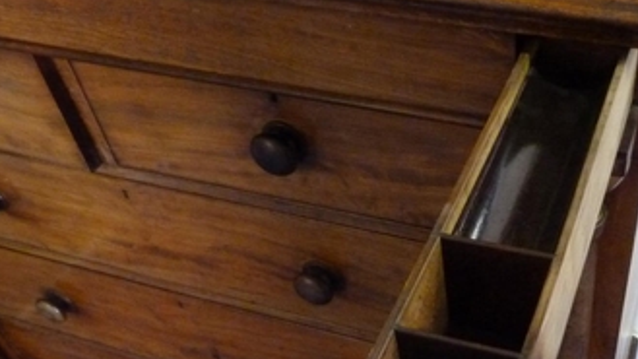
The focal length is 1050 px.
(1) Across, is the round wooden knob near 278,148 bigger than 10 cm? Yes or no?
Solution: no
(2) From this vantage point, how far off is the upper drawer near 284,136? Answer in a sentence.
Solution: That's 101.0 cm.
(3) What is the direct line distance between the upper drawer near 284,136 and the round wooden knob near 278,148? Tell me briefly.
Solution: approx 1.4 cm
